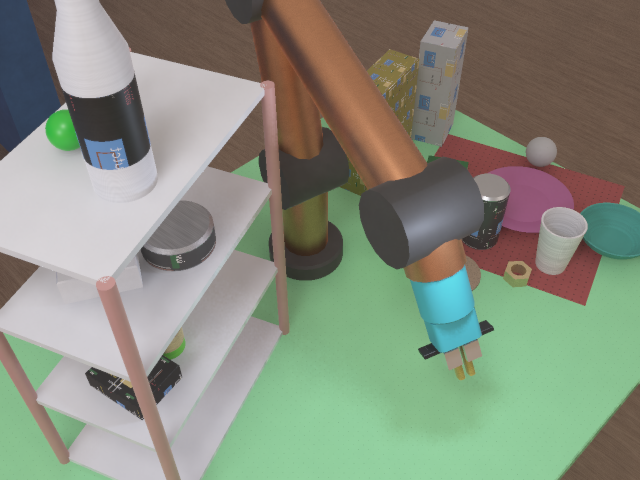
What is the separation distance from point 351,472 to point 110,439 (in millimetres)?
330

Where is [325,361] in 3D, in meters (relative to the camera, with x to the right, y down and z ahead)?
(0.008, 0.182, 1.066)

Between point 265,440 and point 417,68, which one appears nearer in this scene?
point 265,440

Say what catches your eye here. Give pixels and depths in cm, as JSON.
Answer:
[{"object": "can", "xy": [493, 211], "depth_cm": 114.8}, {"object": "nut", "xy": [519, 269], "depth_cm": 117.6}]

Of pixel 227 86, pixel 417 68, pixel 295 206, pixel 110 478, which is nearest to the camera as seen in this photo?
pixel 227 86

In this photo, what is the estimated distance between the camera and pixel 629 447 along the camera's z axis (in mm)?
1952

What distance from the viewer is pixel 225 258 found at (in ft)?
2.644

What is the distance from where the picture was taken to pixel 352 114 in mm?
810

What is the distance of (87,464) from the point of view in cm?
94.6

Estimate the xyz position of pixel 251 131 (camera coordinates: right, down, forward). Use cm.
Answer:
(-28.1, -44.5, 292.5)

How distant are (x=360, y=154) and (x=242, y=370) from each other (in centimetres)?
40.8

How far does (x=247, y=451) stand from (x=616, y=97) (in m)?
2.671

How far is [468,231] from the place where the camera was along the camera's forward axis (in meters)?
0.795

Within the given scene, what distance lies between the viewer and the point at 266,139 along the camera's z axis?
826 mm

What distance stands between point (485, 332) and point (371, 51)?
2.664 meters

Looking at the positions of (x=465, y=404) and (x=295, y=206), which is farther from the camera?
(x=295, y=206)

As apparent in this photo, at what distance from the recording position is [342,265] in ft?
3.929

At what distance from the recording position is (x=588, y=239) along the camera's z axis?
4.017 ft
